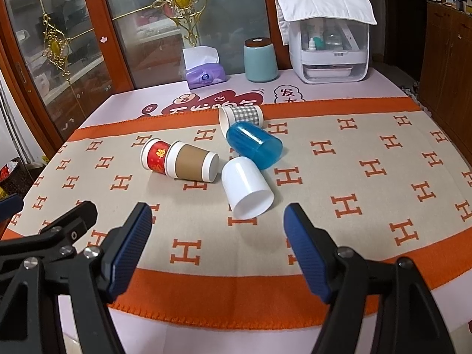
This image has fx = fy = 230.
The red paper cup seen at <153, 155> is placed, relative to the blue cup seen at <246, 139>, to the left in this shot.
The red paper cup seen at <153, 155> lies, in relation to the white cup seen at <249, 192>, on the left side of it in the image.
